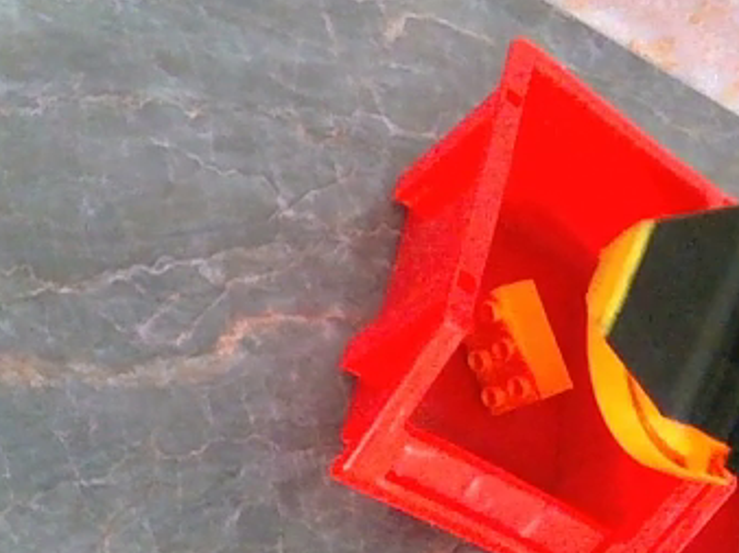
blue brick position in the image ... no blue brick visible
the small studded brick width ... 4 cm
